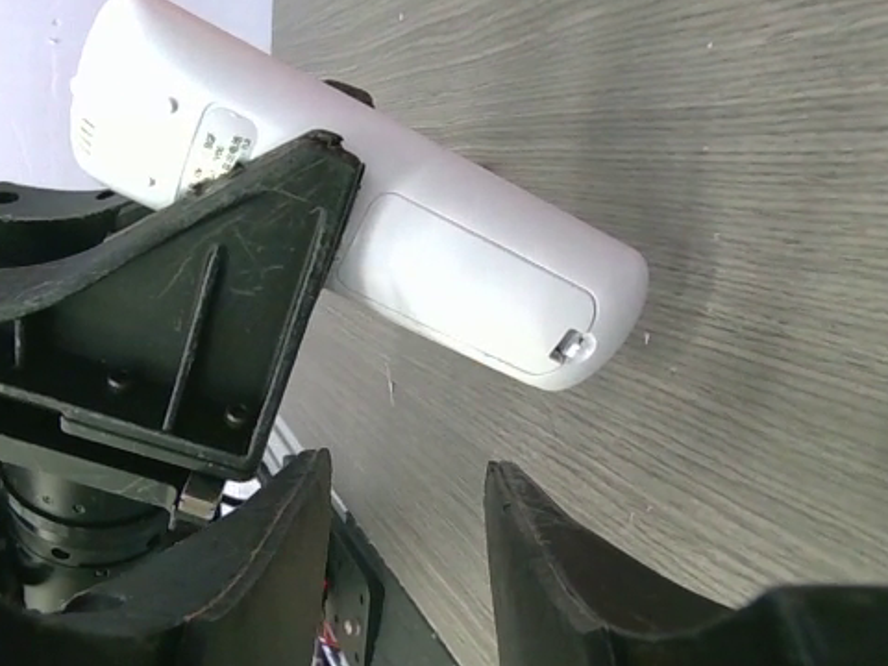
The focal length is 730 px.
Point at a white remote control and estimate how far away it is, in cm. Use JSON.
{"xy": [472, 263], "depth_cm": 16.6}
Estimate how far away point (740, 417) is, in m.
0.179
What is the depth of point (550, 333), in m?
0.174
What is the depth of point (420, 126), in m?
0.343
